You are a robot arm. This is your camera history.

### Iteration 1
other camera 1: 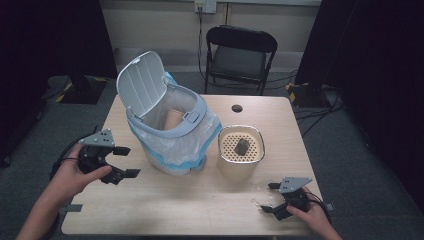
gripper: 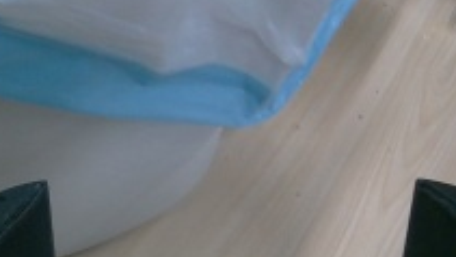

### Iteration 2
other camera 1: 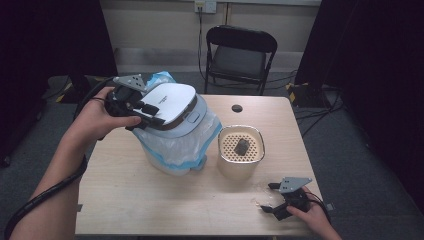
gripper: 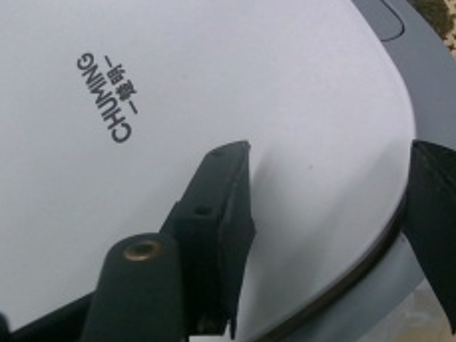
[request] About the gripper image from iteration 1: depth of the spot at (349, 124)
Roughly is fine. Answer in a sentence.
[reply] By my estimate, the spot at (349, 124) is 360 mm from the camera.
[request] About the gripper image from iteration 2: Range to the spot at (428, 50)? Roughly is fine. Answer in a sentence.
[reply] Along the camera's viewing axis, the spot at (428, 50) is 148 mm out.
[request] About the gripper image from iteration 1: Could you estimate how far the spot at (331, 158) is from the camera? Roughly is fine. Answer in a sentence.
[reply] The camera's distance to the spot at (331, 158) comes out to 339 mm.
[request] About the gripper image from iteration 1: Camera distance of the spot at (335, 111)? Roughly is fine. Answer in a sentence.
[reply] The range from the camera to the spot at (335, 111) is 365 mm.
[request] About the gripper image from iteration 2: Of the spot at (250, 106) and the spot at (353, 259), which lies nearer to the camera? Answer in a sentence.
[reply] Comparing the spot at (250, 106) and the spot at (353, 259), the smaller distance from the camera belongs to the spot at (353, 259).
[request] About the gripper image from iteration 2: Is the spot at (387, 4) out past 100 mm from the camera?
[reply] Yes
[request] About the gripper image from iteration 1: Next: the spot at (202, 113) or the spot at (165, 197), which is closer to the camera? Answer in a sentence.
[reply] Of the spot at (202, 113) and the spot at (165, 197), the lower depth value goes to the spot at (202, 113).
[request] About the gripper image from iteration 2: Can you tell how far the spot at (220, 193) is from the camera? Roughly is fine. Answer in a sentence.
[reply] The spot at (220, 193) is at a depth of 79 mm.
